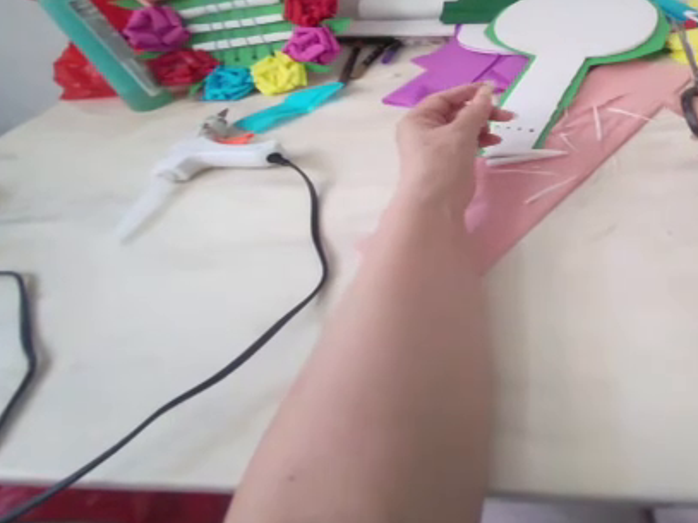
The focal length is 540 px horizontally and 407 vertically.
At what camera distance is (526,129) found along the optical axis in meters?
0.424

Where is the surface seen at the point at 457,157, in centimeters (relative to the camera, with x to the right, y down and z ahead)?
(6.2, -8.2, 32.9)

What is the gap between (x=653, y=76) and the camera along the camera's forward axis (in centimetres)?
43.2

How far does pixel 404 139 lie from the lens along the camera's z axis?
35.5cm

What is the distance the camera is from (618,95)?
1.385 ft

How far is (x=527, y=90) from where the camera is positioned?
460mm

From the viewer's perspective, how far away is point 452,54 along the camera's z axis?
57.2cm

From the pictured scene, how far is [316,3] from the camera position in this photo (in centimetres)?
55.2

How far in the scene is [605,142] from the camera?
15.31 inches

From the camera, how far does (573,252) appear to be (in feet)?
1.093

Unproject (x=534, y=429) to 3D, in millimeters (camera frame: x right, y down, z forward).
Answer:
(87, 102, 277)

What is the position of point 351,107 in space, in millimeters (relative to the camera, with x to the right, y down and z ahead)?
(-6, -201, 542)

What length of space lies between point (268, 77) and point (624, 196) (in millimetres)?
447
